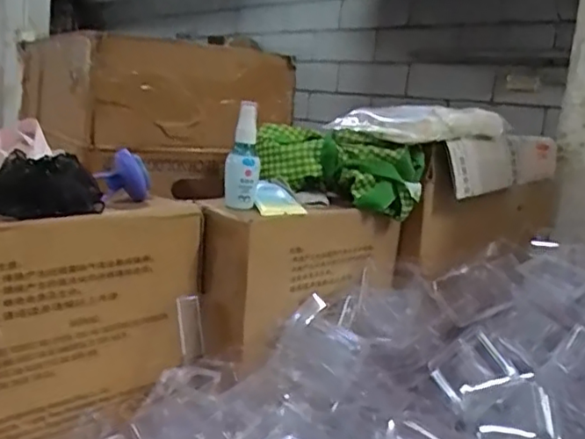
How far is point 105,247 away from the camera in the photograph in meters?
0.62

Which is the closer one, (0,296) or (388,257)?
(0,296)

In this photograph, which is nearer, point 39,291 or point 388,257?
point 39,291

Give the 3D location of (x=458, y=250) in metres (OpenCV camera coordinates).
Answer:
(0.233, 0.044, 0.876)

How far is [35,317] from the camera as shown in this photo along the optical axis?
583 mm

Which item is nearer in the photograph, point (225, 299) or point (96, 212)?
point (96, 212)

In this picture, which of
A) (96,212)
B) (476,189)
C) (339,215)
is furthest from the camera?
(476,189)

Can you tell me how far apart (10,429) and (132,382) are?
125 mm

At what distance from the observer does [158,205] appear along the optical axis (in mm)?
674

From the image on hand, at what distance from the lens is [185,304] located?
679 millimetres

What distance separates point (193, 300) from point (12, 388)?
19.5cm

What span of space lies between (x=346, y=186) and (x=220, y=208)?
0.18m

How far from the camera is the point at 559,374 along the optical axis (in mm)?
668

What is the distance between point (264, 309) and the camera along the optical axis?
693mm

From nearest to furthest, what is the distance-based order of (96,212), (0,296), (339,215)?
(0,296) → (96,212) → (339,215)

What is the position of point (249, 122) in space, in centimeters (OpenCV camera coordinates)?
(-4.9, -11.1, 71.1)

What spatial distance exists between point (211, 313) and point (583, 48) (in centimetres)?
76.5

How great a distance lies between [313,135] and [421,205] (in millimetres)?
176

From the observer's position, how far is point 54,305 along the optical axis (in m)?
0.59

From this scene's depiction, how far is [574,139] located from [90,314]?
817 millimetres

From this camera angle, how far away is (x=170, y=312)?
0.68 m

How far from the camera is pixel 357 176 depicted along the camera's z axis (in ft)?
2.57

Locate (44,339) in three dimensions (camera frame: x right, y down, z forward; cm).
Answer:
(-23.6, 11.4, 59.2)
